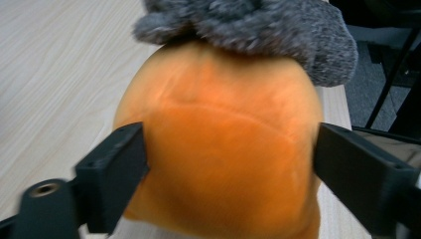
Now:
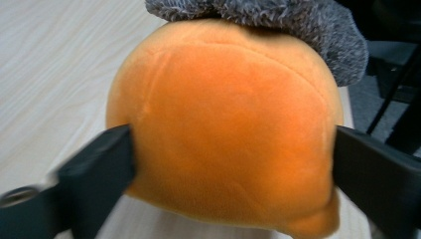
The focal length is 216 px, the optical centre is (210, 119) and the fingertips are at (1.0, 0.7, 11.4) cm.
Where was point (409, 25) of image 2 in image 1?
[400, 15]
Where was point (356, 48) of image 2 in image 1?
[346, 49]
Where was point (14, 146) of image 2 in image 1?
[47, 150]
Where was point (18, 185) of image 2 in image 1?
[47, 179]
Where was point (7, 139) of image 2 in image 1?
[40, 144]
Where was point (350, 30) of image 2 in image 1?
[339, 30]
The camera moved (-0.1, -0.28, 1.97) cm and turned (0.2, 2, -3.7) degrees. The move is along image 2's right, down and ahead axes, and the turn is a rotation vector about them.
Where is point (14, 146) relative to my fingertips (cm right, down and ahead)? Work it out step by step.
In image 1: (47, 150)
Lens distortion: small
With the camera's turn undone = (47, 150) rotated by (-0.2, -2, 3.7) degrees = (33, 141)
Parallax in x = 33 - 14 = 19 px
Pixels from centre = 33 - 210 = -177 px
Depth = (focal length * move right - pixels from centre * move ahead) / parallax = (216 * (-0.1) - (-177) * 1.97) / 19 = (-21.6 - (-348.69)) / 19 = 327.09 / 19 = 17.2 cm
Right of the camera: about -15.8 cm
Down from the camera: about 2.2 cm
Offset = (right, down, depth) - fingertips = (-15.8, 2.2, 17.2) - (1.0, 0.7, 11.4) = (-16.8, 1.5, 5.8) cm
Is that point where the fingertips would close? no
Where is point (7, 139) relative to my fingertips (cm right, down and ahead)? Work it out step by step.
In image 1: (40, 144)
Lens distortion: small
With the camera's turn undone = (40, 144) rotated by (-0.2, -2, 3.7) degrees = (26, 134)
Parallax in x = 26 - 7 = 19 px
Pixels from centre = 26 - 210 = -184 px
Depth = (focal length * move right - pixels from centre * move ahead) / parallax = (216 * (-0.1) - (-184) * 1.97) / 19 = (-21.6 - (-362.48)) / 19 = 340.88 / 19 = 17.9 cm
Right of the camera: about -17.0 cm
Down from the camera: about 1.7 cm
Offset = (right, down, depth) - fingertips = (-17.0, 1.7, 17.9) - (1.0, 0.7, 11.4) = (-18.0, 1.0, 6.5) cm
Is that point where the fingertips would close? no
